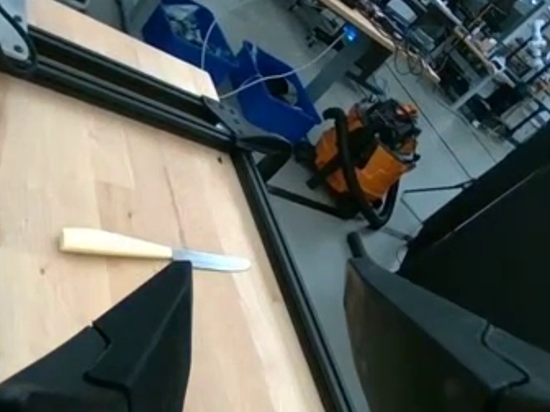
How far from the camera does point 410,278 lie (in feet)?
9.018

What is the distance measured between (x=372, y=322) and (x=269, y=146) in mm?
612

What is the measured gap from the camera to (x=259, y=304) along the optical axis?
52.8 centimetres

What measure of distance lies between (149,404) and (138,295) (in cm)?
2.2

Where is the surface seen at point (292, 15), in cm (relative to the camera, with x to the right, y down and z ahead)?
(13.3, -159.9, 441.0)

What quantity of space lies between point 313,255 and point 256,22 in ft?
6.559

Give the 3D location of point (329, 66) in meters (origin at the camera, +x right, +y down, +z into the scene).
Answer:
(0.321, -0.849, 3.225)

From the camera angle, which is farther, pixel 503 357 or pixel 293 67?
pixel 293 67

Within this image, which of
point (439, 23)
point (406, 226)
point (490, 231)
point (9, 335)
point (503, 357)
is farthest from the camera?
point (439, 23)

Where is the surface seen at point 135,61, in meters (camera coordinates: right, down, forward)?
(-0.179, -0.185, 0.651)

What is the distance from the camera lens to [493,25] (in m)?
4.943

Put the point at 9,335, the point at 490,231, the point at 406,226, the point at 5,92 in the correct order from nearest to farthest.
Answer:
the point at 9,335 < the point at 5,92 < the point at 490,231 < the point at 406,226

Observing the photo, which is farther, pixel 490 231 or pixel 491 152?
pixel 491 152

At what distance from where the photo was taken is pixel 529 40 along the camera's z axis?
192.34 inches

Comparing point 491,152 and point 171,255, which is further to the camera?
point 491,152

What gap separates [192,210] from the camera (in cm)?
55.0

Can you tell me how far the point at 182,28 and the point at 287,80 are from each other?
72.8 cm

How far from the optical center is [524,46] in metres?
4.903

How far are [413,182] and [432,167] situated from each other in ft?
1.543

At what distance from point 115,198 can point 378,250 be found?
2.468 m

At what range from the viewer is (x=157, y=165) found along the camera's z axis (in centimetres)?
55.7

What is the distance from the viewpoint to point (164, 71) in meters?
0.688

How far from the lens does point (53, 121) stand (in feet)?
1.595
